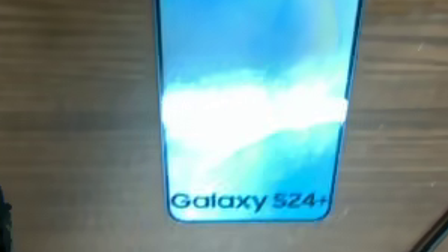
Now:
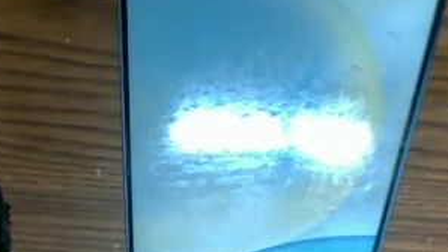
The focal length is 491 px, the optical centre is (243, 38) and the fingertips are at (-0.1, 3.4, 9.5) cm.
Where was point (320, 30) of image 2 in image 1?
out of view
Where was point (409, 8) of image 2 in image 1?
out of view
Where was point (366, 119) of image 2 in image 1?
[325, 40]
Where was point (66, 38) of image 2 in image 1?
out of view
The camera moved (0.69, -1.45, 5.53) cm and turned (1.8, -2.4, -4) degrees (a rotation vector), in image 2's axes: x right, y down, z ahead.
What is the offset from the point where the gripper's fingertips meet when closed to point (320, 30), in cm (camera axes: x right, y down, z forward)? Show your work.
Same point in image 1: out of view, so can't triangulate
Depth ≈ 11.6 cm
Right of the camera = (x - centre x) * depth / focal length = (320 - 243) * 11.6 / 491 = 1.8 cm
Down from the camera = (y - centre y) * depth / focal length = (30 - 38) * 11.6 / 491 = -0.2 cm
Offset = (right, down, depth) - fingertips = (1.8, -0.2, 11.6) - (-0.1, 3.4, 9.5) = (1.9, -3.6, 2.1) cm
Would the fingertips close on that exact spot? no
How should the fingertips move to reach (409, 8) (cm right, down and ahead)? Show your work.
Same point in image 1: out of view, so can't triangulate
Depth ≈ 11.3 cm
Right of the camera = (x - centre x) * depth / focal length = (409 - 243) * 11.3 / 491 = 3.8 cm
Down from the camera = (y - centre y) * depth / focal length = (8 - 38) * 11.3 / 491 = -0.7 cm
Offset = (right, down, depth) - fingertips = (3.8, -0.7, 11.3) - (-0.1, 3.4, 9.5) = (3.9, -4.1, 1.8) cm
Would the fingertips close on that exact spot? no
